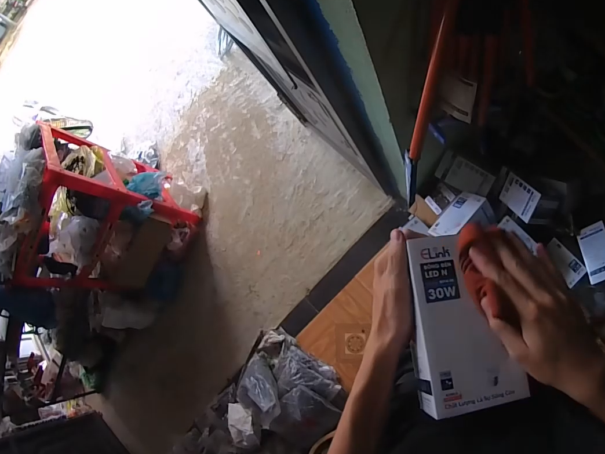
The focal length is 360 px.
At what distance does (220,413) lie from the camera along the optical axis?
1.400 m

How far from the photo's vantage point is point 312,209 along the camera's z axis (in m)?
1.565

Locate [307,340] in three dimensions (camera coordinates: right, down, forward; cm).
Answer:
(1.0, 46.7, 142.9)

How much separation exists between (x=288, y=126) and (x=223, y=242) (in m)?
0.616

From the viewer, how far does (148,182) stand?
1.447 metres

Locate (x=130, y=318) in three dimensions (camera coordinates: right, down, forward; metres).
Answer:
(-0.925, 0.423, 1.660)

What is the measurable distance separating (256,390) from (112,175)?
100.4cm

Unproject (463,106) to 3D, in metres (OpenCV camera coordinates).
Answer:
(0.254, -0.210, 0.526)

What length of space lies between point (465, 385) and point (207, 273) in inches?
60.92

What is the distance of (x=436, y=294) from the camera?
0.322m

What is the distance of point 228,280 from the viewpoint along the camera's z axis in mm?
1650

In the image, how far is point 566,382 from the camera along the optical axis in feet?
0.760

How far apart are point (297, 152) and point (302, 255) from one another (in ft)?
1.563

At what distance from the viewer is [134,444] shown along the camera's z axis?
5.517 feet

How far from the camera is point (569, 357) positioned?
233mm

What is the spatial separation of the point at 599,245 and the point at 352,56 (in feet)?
2.826

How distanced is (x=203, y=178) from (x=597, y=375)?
1.808 metres

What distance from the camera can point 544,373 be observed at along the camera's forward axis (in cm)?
24.6
